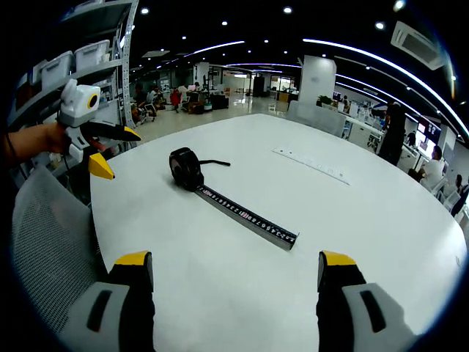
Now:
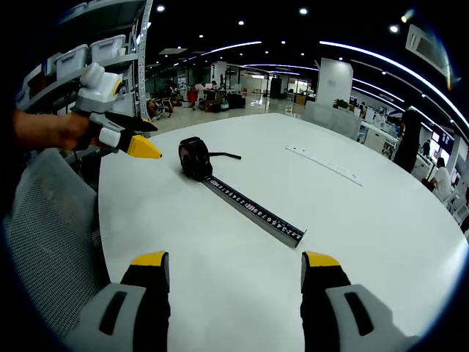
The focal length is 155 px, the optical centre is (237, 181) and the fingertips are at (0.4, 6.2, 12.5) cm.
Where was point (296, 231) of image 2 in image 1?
[289, 234]
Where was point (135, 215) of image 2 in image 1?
[129, 225]
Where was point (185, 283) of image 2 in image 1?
[180, 287]
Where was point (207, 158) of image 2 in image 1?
[198, 168]
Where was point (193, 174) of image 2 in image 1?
[185, 184]
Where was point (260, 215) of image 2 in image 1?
[254, 222]
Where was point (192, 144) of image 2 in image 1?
[183, 155]
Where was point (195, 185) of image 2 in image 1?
[187, 195]
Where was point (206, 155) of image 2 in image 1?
[197, 165]
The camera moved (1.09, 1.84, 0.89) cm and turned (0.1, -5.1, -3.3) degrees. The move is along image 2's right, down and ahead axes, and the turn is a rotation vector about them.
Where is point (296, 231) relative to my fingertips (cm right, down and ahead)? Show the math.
Same point in image 1: (289, 234)
Lens distortion: small
Corrected for the turn = (289, 234) rotated by (-0.1, 5.1, 3.3) degrees = (302, 240)
Disparity in y = 240 − 231 = 9 px, too small to triangulate
Depth ≈ 22.3 cm
Right of the camera ≈ 9.2 cm
Down from the camera ≈ 7.8 cm
Offset = (right, down, depth) − fingertips = (9.2, 7.8, 22.3) − (0.4, 6.2, 12.5) = (8.8, 1.6, 9.8) cm
Between the fingers? no
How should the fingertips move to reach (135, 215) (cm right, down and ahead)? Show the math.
Same point in image 1: (129, 225)
Lens distortion: too large to triangulate
Depth ≈ 24.7 cm
Right of the camera ≈ -19.6 cm
Down from the camera ≈ 6.5 cm
Offset = (right, down, depth) − fingertips = (-19.6, 6.5, 24.7) − (0.4, 6.2, 12.5) = (-20.0, 0.3, 12.2) cm
Between the fingers? no
